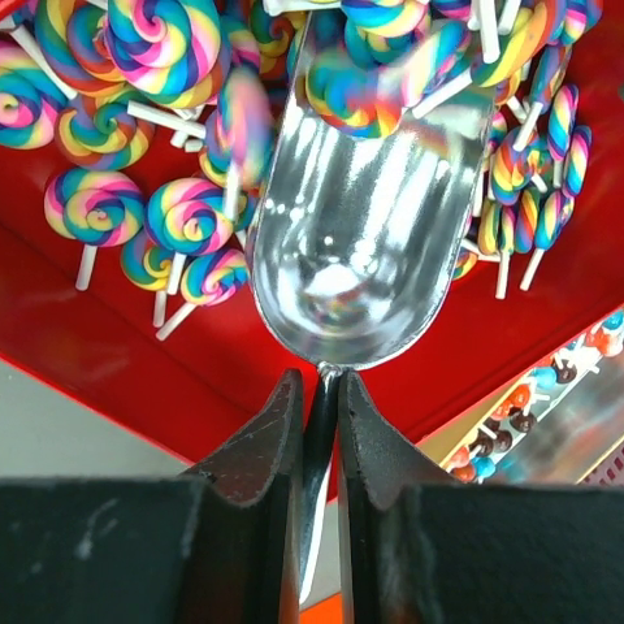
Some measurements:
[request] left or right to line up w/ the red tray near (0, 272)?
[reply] left
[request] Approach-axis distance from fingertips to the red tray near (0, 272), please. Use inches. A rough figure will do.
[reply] approx. 1 in
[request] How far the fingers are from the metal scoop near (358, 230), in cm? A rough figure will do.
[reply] approx. 5 cm
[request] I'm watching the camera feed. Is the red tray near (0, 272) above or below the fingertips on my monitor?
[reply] above
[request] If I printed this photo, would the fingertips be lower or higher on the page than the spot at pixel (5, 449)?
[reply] higher
